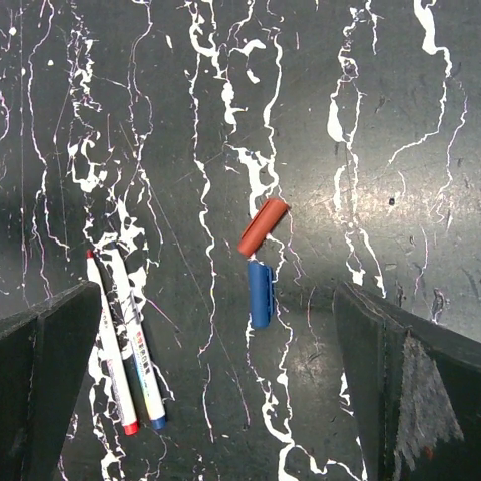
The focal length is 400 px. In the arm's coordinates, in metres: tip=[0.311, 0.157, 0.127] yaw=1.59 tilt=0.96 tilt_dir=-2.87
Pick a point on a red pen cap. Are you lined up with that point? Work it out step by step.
Red pen cap: pixel (272, 210)
Spot straight below the gripper: (277, 275)
Gap right in the picture: about -0.001 m
Gap up in the picture: about 0.041 m
Picture right, in the arm's axes = (cos(yaw), sin(yaw)) = (cos(1.59), sin(1.59)) = (-0.019, 1.000)
Picture up, in the arm's axes = (-sin(yaw), cos(yaw)) = (-1.000, -0.019)
Move = gap right * picture right + gap up * picture up = -0.001 * (-0.019, 1.000) + 0.041 * (-1.000, -0.019) = (-0.041, -0.002) m
New position = tip + move = (0.311, 0.157) + (-0.041, -0.002) = (0.270, 0.155) m
Distance to move = sqrt((-0.041)^2 + (-0.002)^2) = 0.041 m
Lined up (within 0.02 m)? 0.041 >= 0.02, so no
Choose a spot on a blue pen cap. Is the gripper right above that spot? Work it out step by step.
Blue pen cap: pixel (261, 275)
Spot straight below the gripper: (277, 275)
Gap right in the picture: about -0.009 m
Gap up in the picture: about 0.000 m
Picture right, in the arm's axes = (cos(yaw), sin(yaw)) = (cos(1.59), sin(1.59)) = (-0.019, 1.000)
Picture up, in the arm's axes = (-sin(yaw), cos(yaw)) = (-1.000, -0.019)
Move = gap right * picture right + gap up * picture up = -0.009 * (-0.019, 1.000) + 0.000 * (-1.000, -0.019) = (0.000, -0.009) m
New position = tip + move = (0.311, 0.157) + (0.000, -0.009) = (0.311, 0.148) m
Distance to move = sqrt(0.000^2 + (-0.009)^2) = 0.009 m
Lined up (within 0.02 m)? 0.009 < 0.02, so yes
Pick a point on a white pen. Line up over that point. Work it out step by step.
White pen: pixel (107, 330)
Spot straight below the gripper: (277, 275)
Gap right in the picture: about -0.123 m
Gap up in the picture: about -0.042 m
Picture right, in the arm's axes = (cos(yaw), sin(yaw)) = (cos(1.59), sin(1.59)) = (-0.019, 1.000)
Picture up, in the arm's axes = (-sin(yaw), cos(yaw)) = (-1.000, -0.019)
Move = gap right * picture right + gap up * picture up = -0.123 * (-0.019, 1.000) + (-0.042) * (-1.000, -0.019) = (0.044, -0.122) m
New position = tip + move = (0.311, 0.157) + (0.044, -0.122) = (0.355, 0.035) m
Distance to move = sqrt(0.044^2 + (-0.122)^2) = 0.130 m
Lined up before moving (within 0.02 m)? 0.130 >= 0.02, so no
